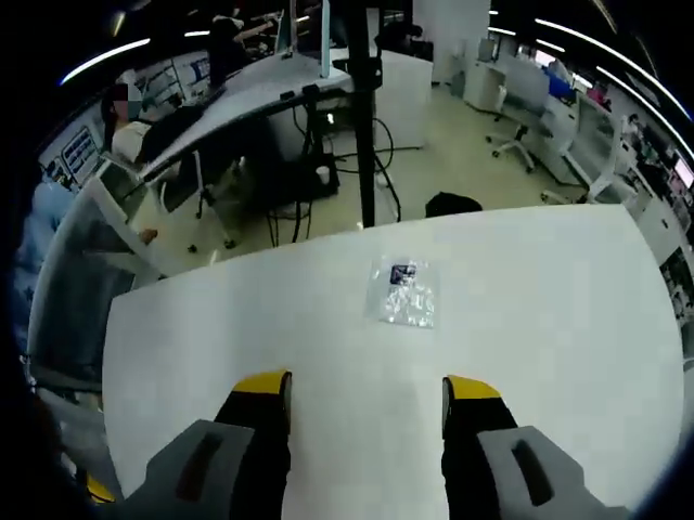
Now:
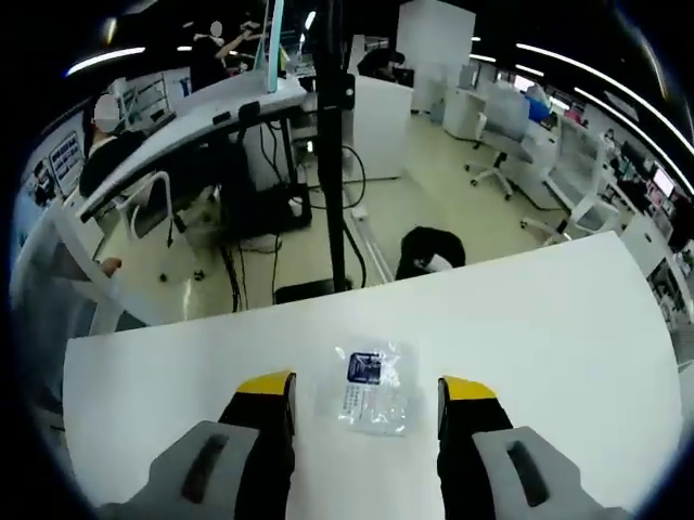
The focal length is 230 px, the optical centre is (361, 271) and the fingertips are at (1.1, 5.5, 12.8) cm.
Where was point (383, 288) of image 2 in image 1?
[405, 226]
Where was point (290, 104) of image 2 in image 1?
[338, 86]
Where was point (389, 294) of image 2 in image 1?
[411, 233]
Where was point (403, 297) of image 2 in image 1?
[423, 238]
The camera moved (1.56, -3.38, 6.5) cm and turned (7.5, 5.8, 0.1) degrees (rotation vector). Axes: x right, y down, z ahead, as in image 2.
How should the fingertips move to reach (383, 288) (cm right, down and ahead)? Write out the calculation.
Same point in image 1: (405, 226)
Lens distortion: too large to triangulate
Estimated depth ≈ 18.0 cm
Right of the camera = (x - centre x) * depth / focal length = (383 - 361) * 18.0 / 230 = 1.7 cm
Down from the camera = (y - centre y) * depth / focal length = (288 - 271) * 18.0 / 230 = 1.3 cm
Offset = (right, down, depth) - fingertips = (1.7, 1.3, 18.0) - (1.1, 5.5, 12.8) = (0.6, -4.2, 5.2) cm
Between the fingers? no
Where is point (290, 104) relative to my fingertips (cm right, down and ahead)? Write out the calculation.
Same point in image 1: (338, 86)
Lens distortion: too large to triangulate
Estimated depth ≈ 13.7 cm
Right of the camera ≈ -5.5 cm
Down from the camera ≈ -13.0 cm
Offset = (right, down, depth) - fingertips = (-5.5, -13.0, 13.7) - (1.1, 5.5, 12.8) = (-6.6, -18.5, 0.9) cm
Between the fingers? no
